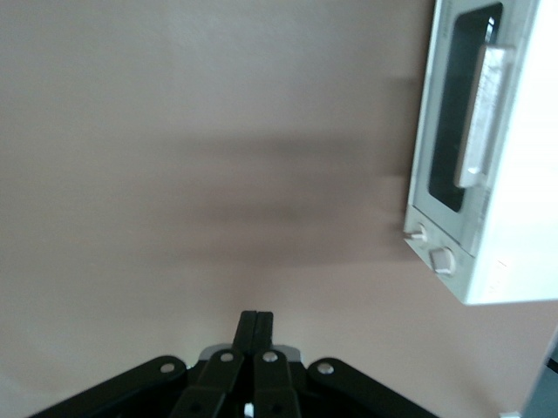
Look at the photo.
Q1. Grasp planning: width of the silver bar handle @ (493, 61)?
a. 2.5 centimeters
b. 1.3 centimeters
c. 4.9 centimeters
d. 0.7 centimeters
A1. a. 2.5 centimeters

